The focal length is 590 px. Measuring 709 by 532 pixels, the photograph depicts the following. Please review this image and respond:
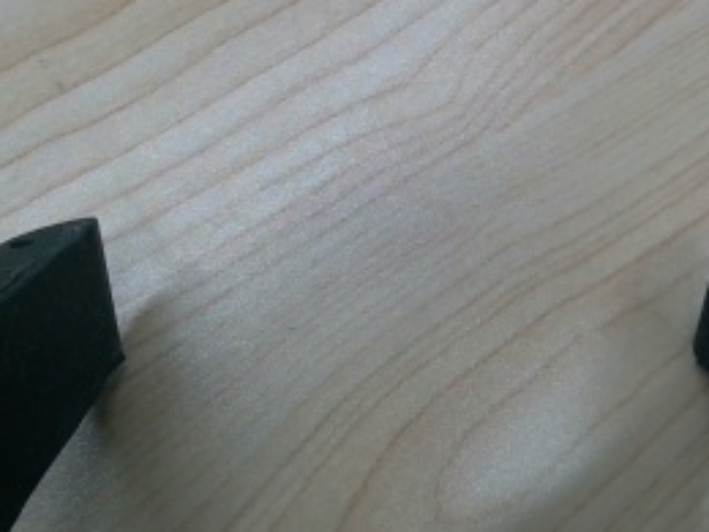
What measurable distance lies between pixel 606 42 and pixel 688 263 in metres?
0.05

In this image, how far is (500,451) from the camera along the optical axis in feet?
0.30

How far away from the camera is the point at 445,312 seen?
0.323 feet

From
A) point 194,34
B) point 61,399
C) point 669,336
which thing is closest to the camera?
point 61,399

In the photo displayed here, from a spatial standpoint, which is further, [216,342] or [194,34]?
[194,34]

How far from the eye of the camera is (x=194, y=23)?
0.395ft

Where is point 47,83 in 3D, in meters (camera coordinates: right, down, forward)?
(-0.059, -0.035, 0.115)

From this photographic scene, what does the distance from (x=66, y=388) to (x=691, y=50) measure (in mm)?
127

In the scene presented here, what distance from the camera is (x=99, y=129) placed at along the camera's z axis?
0.366ft

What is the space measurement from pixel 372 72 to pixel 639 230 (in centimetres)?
5.8

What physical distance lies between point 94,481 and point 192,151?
0.190 ft

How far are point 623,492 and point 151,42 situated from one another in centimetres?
11.7

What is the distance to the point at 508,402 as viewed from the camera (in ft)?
0.30

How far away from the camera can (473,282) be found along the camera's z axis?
0.329 feet

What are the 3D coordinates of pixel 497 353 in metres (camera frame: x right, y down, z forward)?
(0.023, 0.014, 0.096)

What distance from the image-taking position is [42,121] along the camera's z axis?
0.11m

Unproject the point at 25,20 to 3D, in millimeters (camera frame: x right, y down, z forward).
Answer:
(-67, -50, 121)

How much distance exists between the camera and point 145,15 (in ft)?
0.40

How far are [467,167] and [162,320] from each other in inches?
2.35

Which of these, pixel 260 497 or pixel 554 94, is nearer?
pixel 260 497

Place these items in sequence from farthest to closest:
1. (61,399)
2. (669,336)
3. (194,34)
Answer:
(194,34), (669,336), (61,399)

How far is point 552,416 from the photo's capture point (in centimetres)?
9.2

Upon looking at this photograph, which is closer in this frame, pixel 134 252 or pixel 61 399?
pixel 61 399
